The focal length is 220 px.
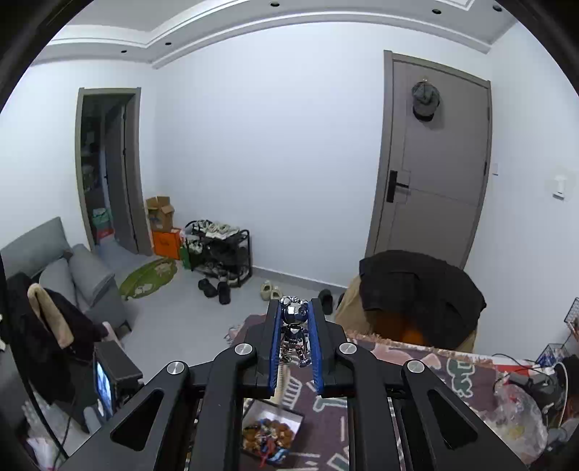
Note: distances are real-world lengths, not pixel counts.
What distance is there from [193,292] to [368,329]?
1645mm

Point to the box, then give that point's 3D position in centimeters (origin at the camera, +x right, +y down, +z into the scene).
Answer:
(271, 430), at (-4.0, 33.8, 31.4)

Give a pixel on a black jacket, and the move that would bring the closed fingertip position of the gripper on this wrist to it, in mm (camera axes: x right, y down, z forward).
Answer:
[415,293], offset (402, 107, 518)

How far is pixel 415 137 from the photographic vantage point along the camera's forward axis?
1.249 m

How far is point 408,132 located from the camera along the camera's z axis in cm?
125.1

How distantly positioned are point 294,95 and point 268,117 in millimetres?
274

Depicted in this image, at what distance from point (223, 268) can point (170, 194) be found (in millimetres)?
1096

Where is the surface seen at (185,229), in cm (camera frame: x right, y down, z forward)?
(-101.5, -18.9, 193.9)

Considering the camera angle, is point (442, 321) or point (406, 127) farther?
point (406, 127)

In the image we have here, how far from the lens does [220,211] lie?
202.8 centimetres

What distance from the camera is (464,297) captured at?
565 millimetres

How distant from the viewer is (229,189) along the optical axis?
6.247 ft

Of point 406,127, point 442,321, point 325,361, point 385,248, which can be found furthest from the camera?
point 385,248

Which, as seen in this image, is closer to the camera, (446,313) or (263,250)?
(446,313)

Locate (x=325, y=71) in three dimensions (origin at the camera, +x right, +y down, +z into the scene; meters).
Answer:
(0.242, -1.317, 1.250)

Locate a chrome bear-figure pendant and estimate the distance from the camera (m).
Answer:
[293, 327], 0.119 m

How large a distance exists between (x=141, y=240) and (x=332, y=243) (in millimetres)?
2301

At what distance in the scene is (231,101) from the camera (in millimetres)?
1561

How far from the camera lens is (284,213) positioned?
1.826 m

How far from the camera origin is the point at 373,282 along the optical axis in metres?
0.689
